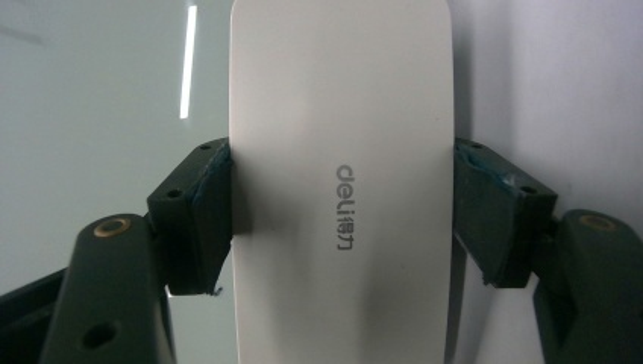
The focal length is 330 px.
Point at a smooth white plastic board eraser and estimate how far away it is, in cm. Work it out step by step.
Position in the image: (341, 65)
Endpoints: (234, 181), (451, 181)
Apparent size = 451 - 234 = 217 px
Actual size ≈ 6.3 cm
Depth = focal length * actual size / apparent size = 330 * 6.3 / 217 = 9.6 cm
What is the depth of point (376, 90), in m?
0.094
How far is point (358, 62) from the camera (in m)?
0.094
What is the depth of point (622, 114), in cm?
7.4
